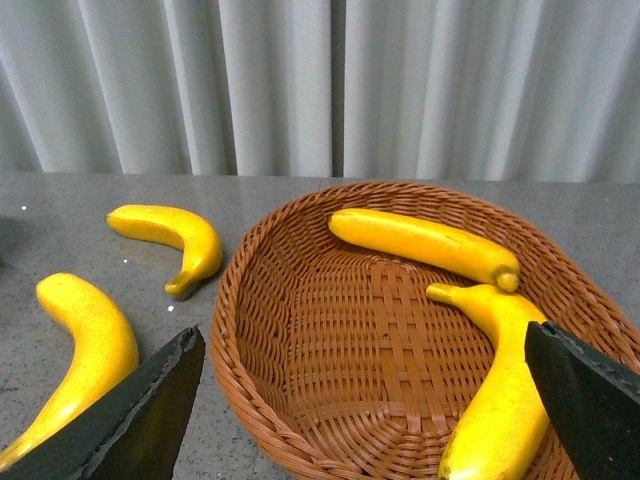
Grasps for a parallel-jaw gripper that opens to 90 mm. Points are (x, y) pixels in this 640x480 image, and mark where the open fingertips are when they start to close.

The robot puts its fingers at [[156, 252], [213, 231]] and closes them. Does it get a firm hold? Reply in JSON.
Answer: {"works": true}

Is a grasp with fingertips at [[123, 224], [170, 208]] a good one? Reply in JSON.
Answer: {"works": false, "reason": "finger_hits_object"}

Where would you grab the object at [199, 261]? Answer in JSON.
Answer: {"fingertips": [[149, 255], [221, 230]]}

